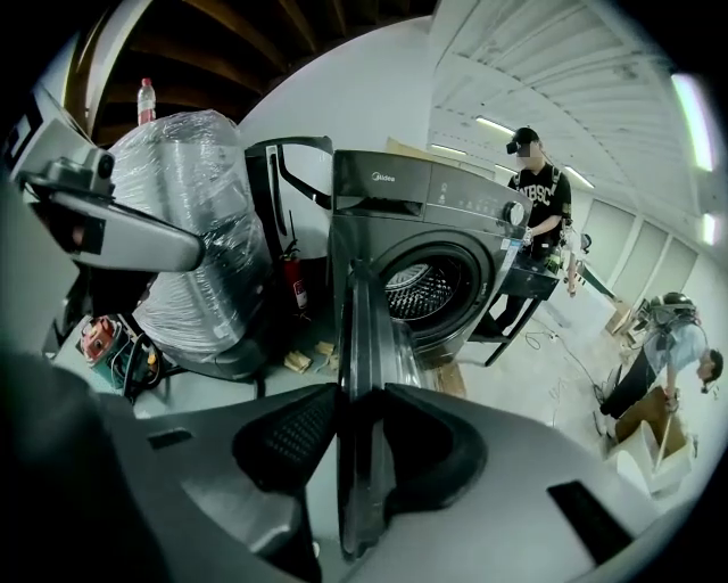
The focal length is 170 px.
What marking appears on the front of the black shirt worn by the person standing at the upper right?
Large white lettering
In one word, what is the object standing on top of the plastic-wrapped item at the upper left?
Bottle
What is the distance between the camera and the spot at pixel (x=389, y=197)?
About 326mm.
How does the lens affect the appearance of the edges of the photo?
The view is strongly curved by a fisheye lens, and the corners are dark.
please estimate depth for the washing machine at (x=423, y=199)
That's 329mm.
